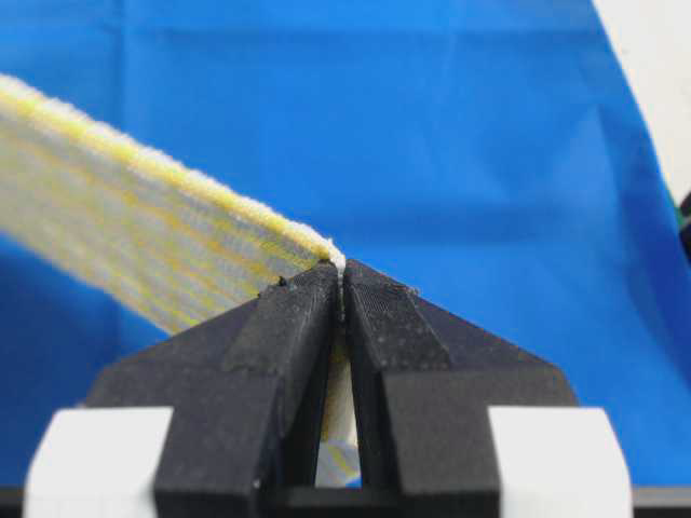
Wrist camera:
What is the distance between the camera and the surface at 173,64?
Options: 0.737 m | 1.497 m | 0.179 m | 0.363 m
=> 0.363 m
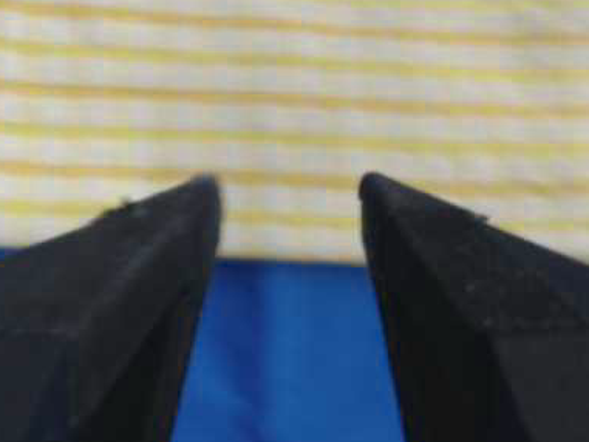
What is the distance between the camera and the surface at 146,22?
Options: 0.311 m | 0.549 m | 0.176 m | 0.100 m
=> 0.311 m
